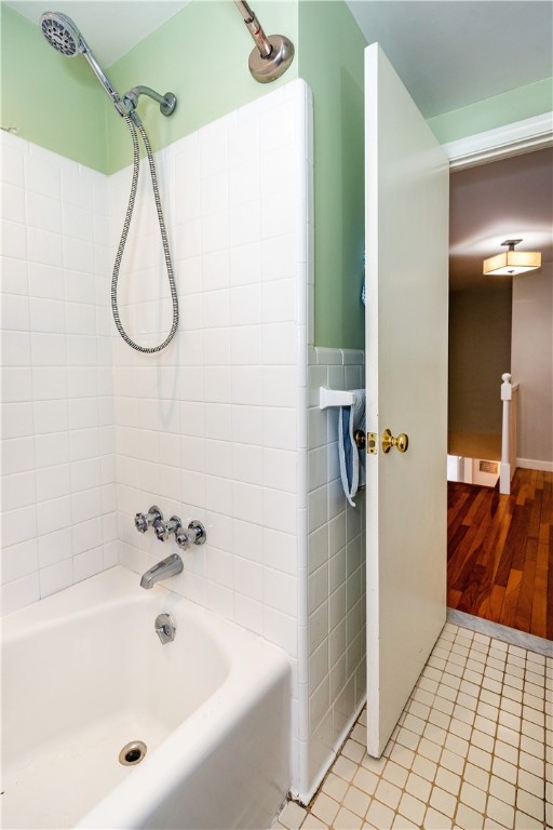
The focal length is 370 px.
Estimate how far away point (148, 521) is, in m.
1.22
